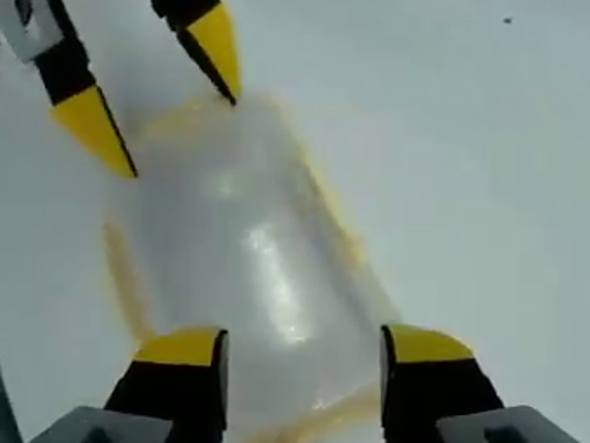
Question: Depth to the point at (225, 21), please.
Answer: about 144 millimetres

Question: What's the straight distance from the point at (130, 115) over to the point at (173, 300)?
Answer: about 164 millimetres

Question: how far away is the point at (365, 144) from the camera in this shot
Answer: about 268 millimetres

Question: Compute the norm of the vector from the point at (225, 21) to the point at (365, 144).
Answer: about 154 millimetres

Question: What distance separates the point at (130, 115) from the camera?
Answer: about 284 millimetres

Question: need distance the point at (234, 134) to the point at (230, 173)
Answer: about 35 millimetres

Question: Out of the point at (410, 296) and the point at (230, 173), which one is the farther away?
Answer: the point at (230, 173)

